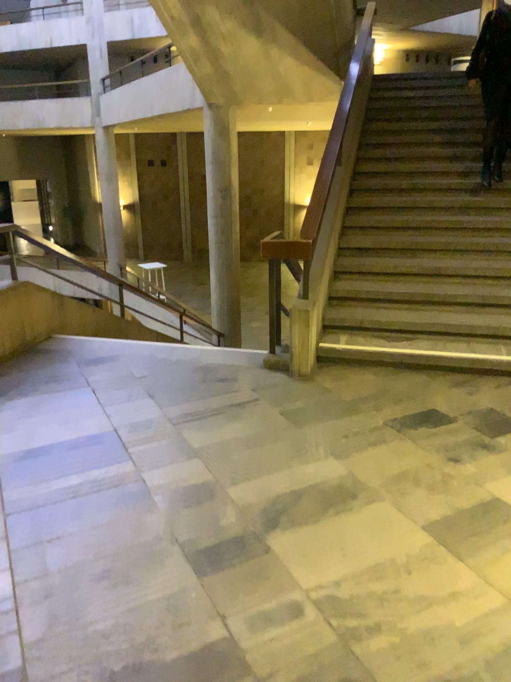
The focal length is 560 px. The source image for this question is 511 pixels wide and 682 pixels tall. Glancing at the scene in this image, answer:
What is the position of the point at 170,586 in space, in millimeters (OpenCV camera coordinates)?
(-300, 902, 2014)

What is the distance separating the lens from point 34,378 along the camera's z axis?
393cm

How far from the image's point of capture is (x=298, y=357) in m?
3.77

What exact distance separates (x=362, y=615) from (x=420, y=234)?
3.64 m

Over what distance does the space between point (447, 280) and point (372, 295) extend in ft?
2.06

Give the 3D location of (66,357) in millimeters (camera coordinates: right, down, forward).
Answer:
(-1447, 181, 4340)

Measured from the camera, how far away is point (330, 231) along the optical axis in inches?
159

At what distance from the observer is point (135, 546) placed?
2.22 metres

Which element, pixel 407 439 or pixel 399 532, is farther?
pixel 407 439

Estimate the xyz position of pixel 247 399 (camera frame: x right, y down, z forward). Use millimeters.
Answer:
(-43, 415, 3539)

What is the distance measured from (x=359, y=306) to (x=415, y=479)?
2.01m

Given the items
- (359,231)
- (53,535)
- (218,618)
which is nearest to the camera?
(218,618)

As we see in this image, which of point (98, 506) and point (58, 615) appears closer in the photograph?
point (58, 615)

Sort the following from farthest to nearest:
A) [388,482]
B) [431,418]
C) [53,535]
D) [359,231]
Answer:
[359,231]
[431,418]
[388,482]
[53,535]

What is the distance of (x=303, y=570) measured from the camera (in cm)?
208

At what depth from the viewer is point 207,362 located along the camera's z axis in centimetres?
413

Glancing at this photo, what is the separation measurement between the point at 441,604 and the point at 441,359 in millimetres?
2308

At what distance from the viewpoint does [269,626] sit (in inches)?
72.4

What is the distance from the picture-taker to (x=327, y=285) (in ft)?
15.0

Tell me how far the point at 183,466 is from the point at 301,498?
621 mm

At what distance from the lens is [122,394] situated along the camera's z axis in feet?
12.0

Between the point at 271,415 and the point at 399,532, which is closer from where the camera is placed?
the point at 399,532

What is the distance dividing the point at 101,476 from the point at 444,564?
5.14ft
